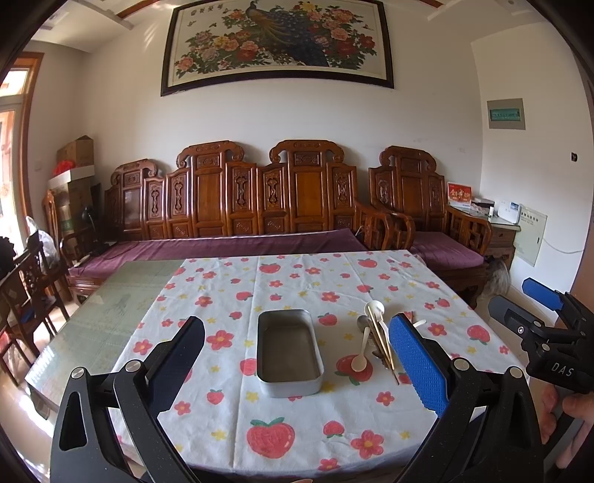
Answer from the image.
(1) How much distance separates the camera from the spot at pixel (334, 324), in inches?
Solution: The depth is 22.0 inches.
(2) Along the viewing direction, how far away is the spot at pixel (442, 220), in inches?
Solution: Maybe 62.4 inches.
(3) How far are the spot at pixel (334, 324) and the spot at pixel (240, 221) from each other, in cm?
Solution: 117.5 centimeters
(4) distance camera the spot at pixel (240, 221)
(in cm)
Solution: 154.9 centimeters.
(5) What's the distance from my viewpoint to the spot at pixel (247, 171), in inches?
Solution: 58.7 inches from the camera.
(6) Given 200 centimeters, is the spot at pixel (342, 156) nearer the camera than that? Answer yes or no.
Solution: Yes.
